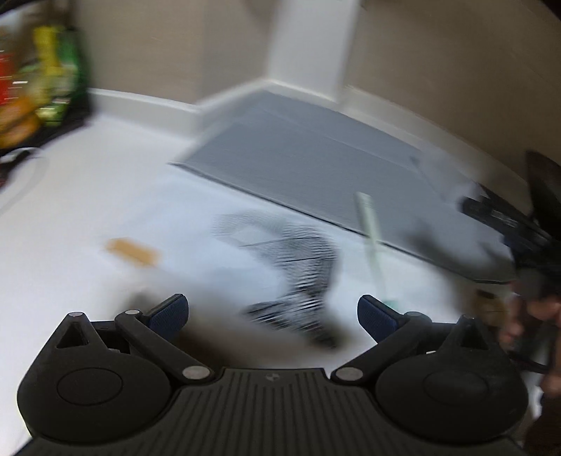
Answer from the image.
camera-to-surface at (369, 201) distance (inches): 13
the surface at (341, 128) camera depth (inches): 17
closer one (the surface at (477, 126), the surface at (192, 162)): surface at (192, 162)
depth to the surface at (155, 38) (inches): 11
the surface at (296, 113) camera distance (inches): 18
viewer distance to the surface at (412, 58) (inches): 17
